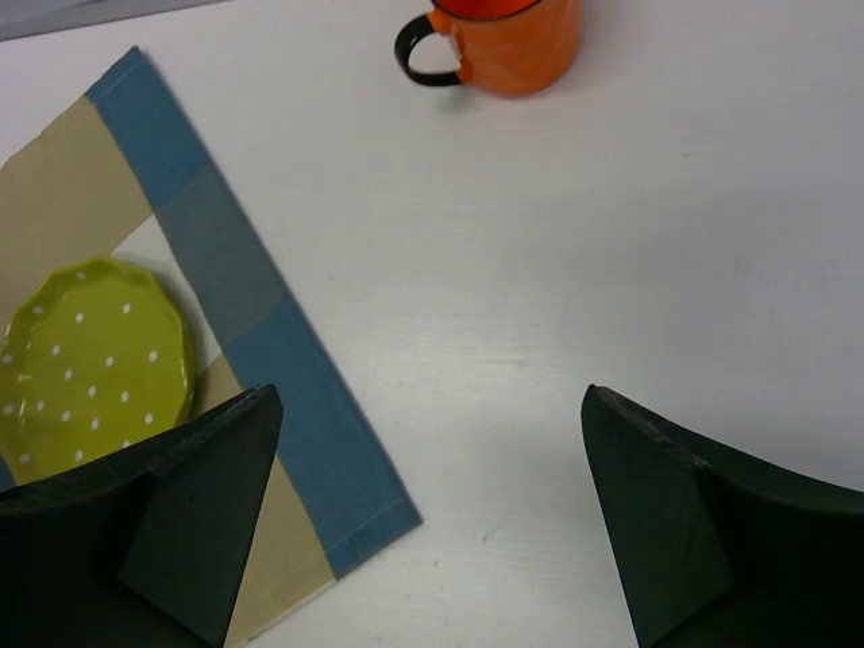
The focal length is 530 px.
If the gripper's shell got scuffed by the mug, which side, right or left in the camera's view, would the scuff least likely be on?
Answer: left
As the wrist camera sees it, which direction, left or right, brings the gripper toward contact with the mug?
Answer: right
